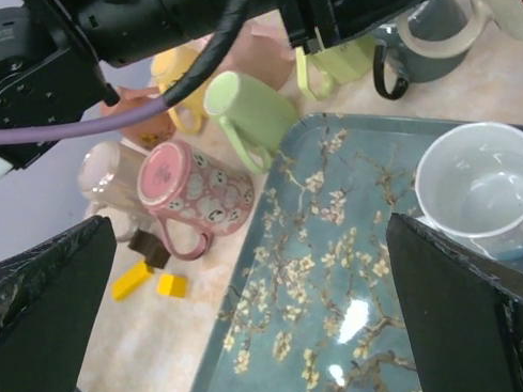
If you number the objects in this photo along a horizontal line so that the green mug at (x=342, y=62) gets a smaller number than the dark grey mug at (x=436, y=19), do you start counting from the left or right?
left

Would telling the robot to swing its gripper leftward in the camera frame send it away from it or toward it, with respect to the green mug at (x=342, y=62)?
away from it

